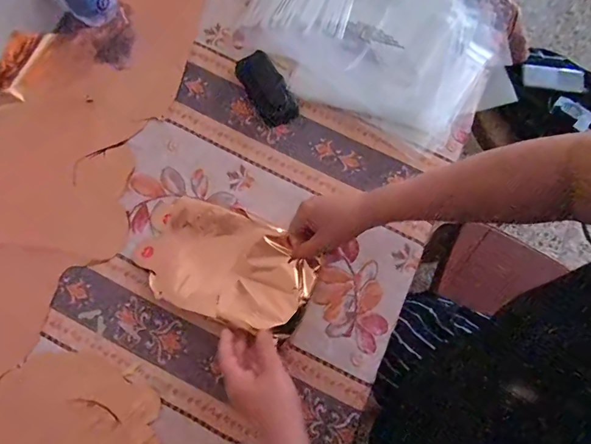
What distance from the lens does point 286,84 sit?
0.56 metres

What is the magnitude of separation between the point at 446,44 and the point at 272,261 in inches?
15.19

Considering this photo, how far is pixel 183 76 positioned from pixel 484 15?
43.5cm

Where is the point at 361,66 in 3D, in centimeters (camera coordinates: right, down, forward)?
(9.1, -21.3, 55.8)

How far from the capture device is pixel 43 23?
1.799 feet

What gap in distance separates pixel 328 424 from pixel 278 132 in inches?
14.53

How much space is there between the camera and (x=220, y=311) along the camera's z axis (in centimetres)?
46.9

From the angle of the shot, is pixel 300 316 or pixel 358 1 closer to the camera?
pixel 300 316

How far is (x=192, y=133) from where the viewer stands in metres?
0.55

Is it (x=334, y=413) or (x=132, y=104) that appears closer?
(x=334, y=413)

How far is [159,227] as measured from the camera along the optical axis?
20.24 inches

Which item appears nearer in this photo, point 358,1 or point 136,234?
point 136,234

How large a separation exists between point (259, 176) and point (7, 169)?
322 mm

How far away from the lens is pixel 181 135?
54.4 cm

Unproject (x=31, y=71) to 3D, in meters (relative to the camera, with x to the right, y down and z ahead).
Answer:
(-0.358, -0.205, 0.550)

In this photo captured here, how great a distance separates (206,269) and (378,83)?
1.106 ft

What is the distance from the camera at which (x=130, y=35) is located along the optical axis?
1.939 feet

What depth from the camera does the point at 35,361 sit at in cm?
47.4

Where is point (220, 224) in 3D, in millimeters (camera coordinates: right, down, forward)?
(-95, 3, 511)

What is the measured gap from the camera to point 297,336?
0.49 meters

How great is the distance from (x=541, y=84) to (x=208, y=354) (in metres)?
0.81
